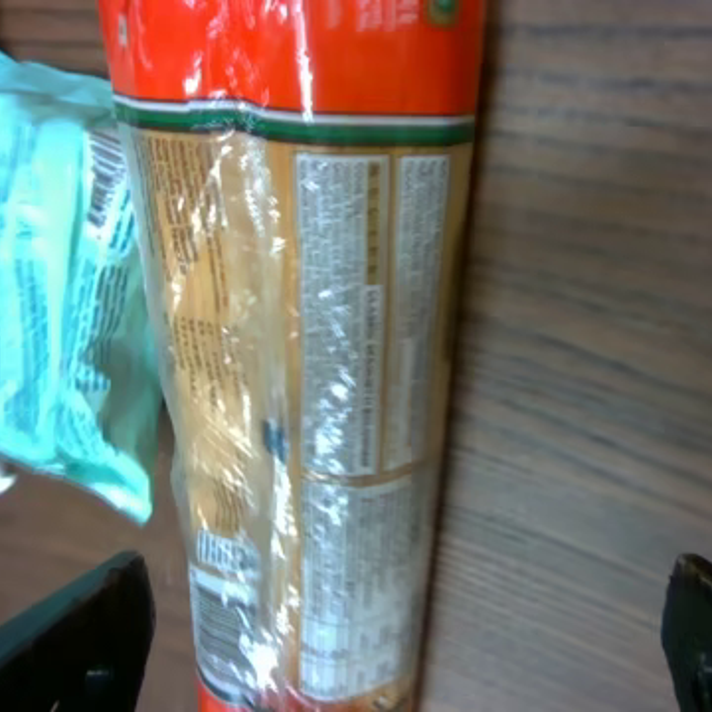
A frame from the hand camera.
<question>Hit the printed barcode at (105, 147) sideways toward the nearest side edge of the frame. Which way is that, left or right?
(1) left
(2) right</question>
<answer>(1)</answer>
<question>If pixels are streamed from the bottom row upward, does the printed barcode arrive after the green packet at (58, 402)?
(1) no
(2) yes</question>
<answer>(2)</answer>
